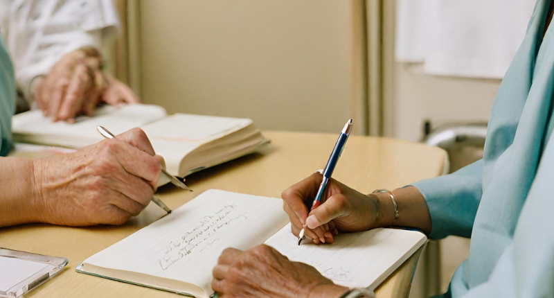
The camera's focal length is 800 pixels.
What depth does the camera see the open book near (160, 127) at?
~120.7 centimeters.

How far apart are the silver bracelet near (393, 202) and the blue pen near (330, 166) in real space, point to point?
~9.9 centimeters.

Distance between pixel (95, 5) and the notebook page near (352, 253) please
~92.3 centimeters.

In three-dimensional space, how far apart are the open book near (160, 127) and the blue-green sleeve near (453, 200)?
~47.2 centimeters.

i need the depth for the notebook page near (352, 253)
~80.6 centimeters.

Using depth, how far is pixel (509, 187) from pixel (509, 108)?
~10.3 centimeters.

what depth is the silver bracelet near (393, 202) at
~92.0 centimeters.

